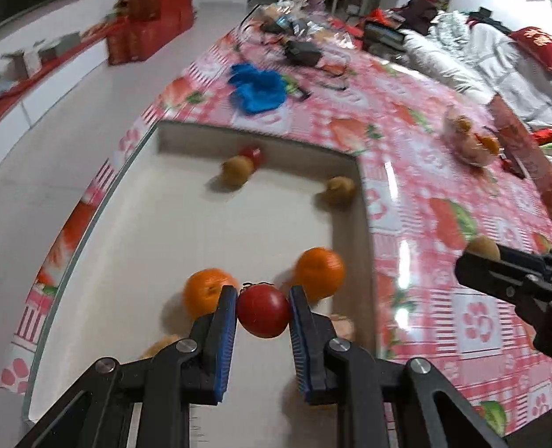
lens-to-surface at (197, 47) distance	1.856 m
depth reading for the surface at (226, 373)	0.077 m
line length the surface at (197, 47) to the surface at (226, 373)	2.426 m
